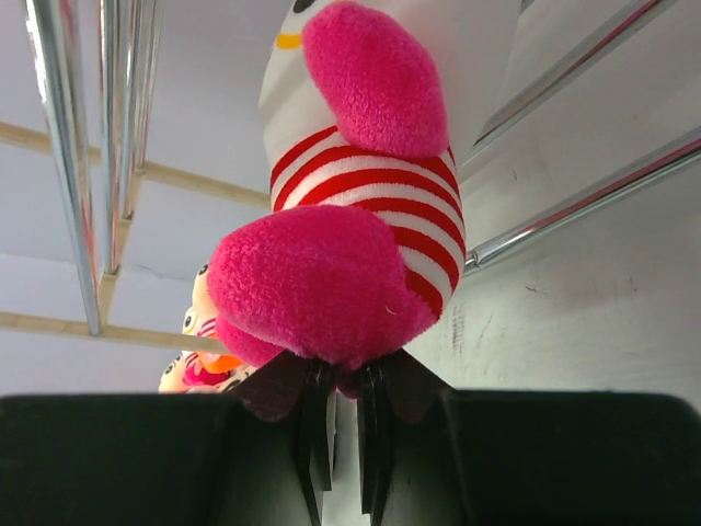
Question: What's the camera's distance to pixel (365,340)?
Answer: It's roughly 9.7 centimeters from the lens.

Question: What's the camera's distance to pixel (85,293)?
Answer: It's roughly 26.5 centimeters from the lens.

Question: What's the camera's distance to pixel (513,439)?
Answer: It's roughly 3.0 centimeters from the lens.

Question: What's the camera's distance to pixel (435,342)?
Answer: It's roughly 25.4 centimeters from the lens.

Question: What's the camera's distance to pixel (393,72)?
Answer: It's roughly 10.9 centimeters from the lens.

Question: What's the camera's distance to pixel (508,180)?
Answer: It's roughly 22.5 centimeters from the lens.

